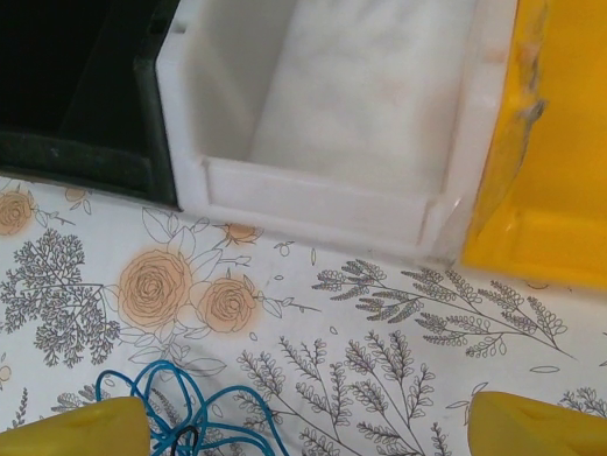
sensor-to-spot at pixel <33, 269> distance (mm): 246
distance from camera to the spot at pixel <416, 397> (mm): 189
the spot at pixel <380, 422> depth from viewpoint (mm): 189
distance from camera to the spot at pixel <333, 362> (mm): 200
